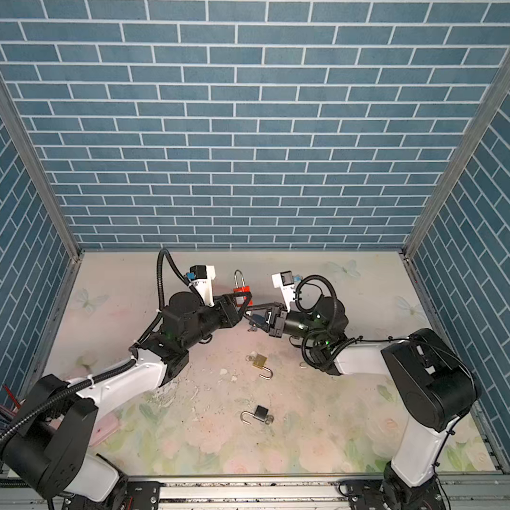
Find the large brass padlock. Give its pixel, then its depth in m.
(259, 359), 0.968 m
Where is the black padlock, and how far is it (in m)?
(262, 413), 0.864 m
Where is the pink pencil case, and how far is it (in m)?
(109, 423), 0.829 m
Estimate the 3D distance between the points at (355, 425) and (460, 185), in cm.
74.5
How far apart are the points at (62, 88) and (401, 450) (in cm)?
108.0
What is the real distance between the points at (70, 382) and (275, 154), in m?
0.794
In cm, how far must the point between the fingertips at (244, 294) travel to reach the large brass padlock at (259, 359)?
24.3
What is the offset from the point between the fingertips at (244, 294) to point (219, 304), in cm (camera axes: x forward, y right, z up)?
-9.4, -5.5, -1.8
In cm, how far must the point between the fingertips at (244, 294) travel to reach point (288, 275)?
11.2
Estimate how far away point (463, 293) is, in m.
0.998
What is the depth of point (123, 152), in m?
0.992
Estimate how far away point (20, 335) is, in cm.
95.6
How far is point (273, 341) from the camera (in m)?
1.001
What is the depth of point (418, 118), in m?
0.916
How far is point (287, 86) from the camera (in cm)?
85.0
